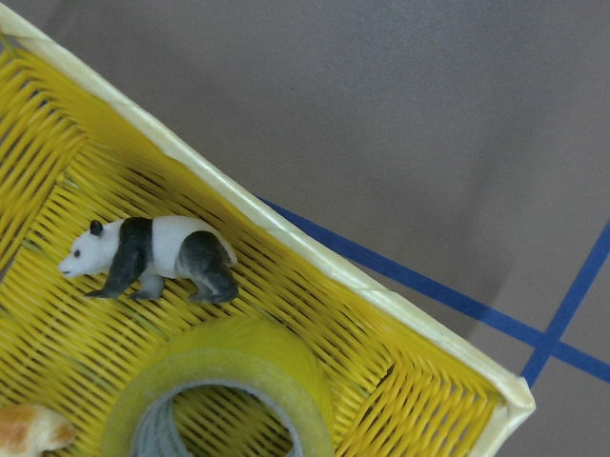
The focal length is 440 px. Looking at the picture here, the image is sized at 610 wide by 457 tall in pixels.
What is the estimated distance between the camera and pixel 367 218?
9.93 inches

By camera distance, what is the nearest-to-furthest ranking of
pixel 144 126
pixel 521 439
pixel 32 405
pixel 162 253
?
pixel 144 126, pixel 162 253, pixel 32 405, pixel 521 439

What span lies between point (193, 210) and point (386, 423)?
0.515ft

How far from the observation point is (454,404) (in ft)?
0.69

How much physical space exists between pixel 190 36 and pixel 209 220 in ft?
0.34

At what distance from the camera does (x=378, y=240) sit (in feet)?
0.83

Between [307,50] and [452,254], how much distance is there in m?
0.14

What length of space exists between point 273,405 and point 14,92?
18.6 centimetres

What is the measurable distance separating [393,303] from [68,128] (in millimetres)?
185

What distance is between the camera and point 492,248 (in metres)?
0.25

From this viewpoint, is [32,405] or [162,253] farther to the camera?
[32,405]

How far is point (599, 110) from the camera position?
0.810 ft

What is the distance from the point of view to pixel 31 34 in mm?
182

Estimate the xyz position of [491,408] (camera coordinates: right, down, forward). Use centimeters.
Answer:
(8.3, 8.1, 19.5)

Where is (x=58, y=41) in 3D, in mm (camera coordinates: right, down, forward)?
(-138, -104, 245)

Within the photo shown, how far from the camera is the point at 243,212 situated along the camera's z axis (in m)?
0.18

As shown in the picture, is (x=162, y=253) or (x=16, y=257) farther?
(x=16, y=257)

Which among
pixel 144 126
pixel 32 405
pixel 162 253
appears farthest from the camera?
pixel 32 405

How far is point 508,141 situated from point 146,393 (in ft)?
0.76

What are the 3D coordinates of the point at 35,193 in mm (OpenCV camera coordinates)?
(-146, -18, 237)

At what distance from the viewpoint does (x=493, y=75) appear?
0.24m

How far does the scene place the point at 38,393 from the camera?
255mm

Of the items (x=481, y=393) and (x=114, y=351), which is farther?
(x=114, y=351)
